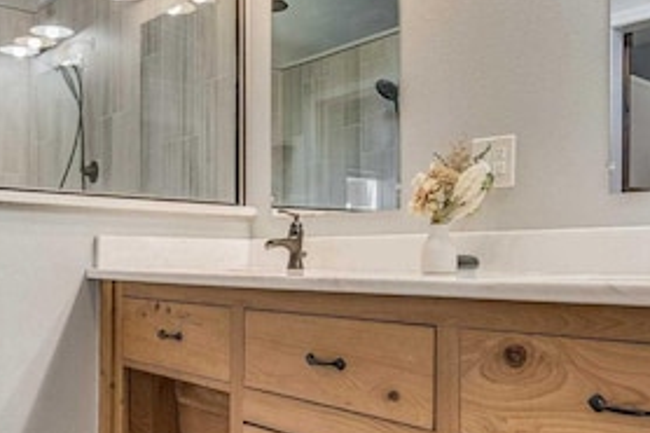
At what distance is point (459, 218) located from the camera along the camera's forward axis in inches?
66.5

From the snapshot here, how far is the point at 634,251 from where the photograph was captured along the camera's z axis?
1.43m

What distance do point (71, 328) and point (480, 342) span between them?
143cm

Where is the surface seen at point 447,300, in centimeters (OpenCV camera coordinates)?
(20, 14, 116)

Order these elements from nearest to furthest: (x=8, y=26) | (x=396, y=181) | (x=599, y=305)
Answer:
(x=599, y=305) < (x=396, y=181) < (x=8, y=26)

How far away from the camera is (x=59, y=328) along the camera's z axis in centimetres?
210

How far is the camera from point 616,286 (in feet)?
2.98

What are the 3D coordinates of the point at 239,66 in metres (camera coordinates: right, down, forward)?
(-0.30, -0.52, 2.59)

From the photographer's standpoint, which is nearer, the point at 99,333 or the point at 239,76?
the point at 99,333

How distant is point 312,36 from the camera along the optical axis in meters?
2.31

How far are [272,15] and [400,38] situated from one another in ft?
2.11

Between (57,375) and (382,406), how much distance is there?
4.02ft

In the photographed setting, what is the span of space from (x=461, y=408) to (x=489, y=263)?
2.06 feet

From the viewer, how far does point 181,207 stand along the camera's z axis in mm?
2345

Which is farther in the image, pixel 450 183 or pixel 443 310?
pixel 450 183

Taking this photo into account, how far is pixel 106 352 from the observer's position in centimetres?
212

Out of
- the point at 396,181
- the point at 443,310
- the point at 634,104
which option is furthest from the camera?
the point at 396,181

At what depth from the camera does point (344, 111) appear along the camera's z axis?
217cm

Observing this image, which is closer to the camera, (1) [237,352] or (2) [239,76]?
(1) [237,352]

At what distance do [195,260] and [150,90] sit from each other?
2.38 feet

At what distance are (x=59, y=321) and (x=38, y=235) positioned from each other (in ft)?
0.85

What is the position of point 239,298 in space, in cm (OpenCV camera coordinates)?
(-19, 19, 161)

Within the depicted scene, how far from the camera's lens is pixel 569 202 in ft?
5.13
